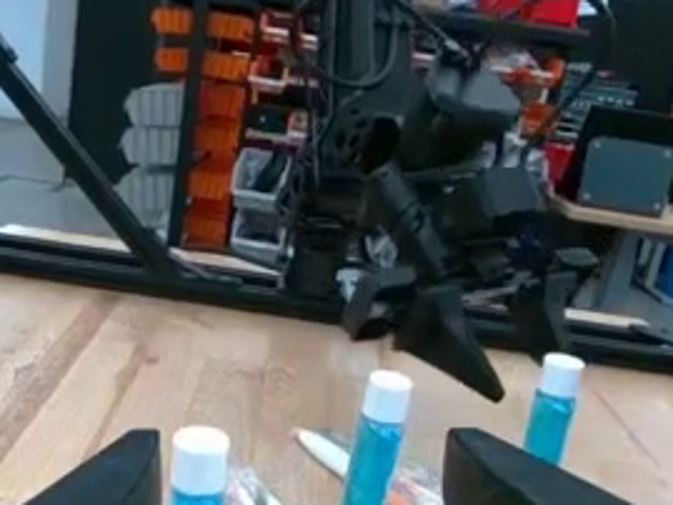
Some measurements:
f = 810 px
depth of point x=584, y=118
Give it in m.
Roughly 2.35 m.
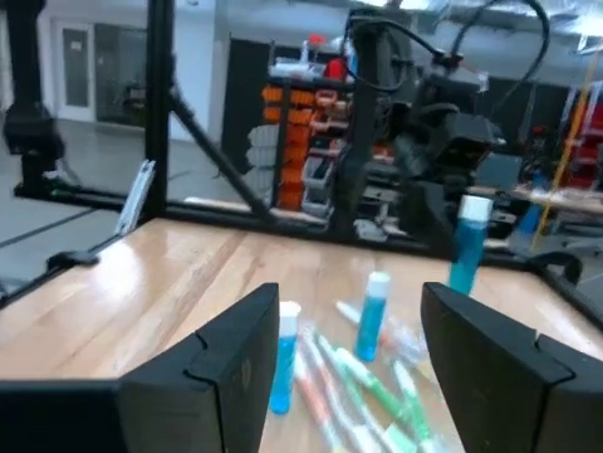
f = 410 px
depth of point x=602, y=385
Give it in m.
Roughly 0.05 m.
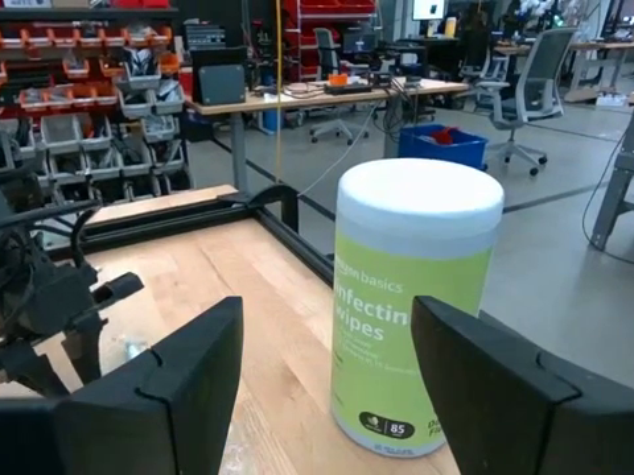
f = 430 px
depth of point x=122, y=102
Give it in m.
Roughly 1.96 m.
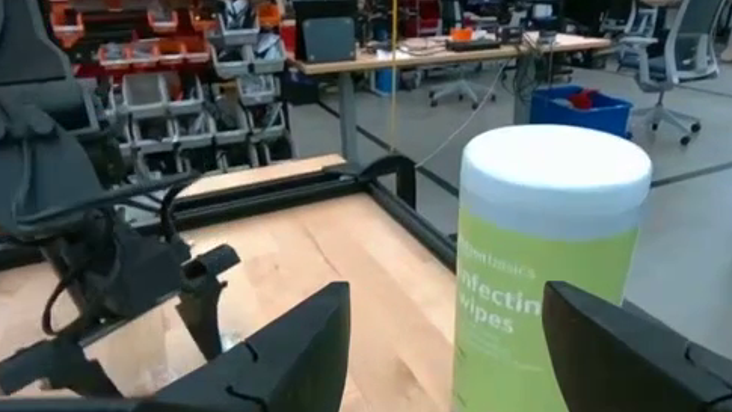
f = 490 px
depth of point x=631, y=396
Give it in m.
Roughly 0.07 m.
